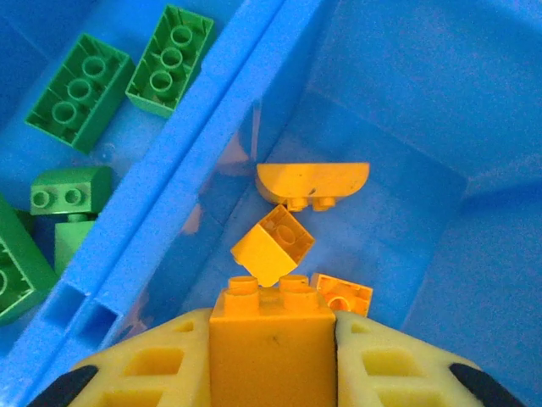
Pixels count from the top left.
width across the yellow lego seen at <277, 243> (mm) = 41
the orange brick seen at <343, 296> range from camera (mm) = 191
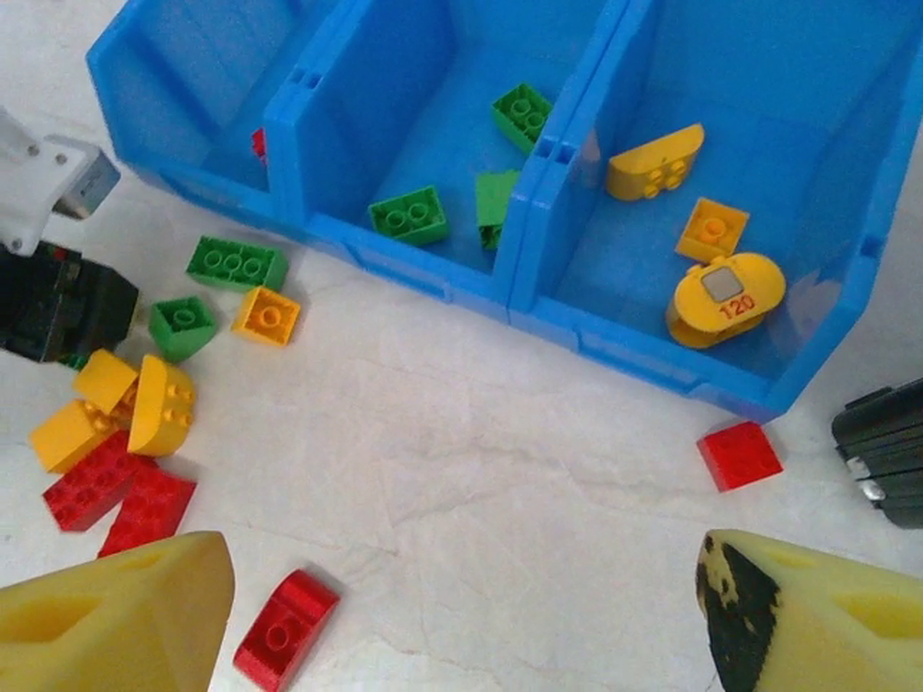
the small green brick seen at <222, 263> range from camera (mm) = 402
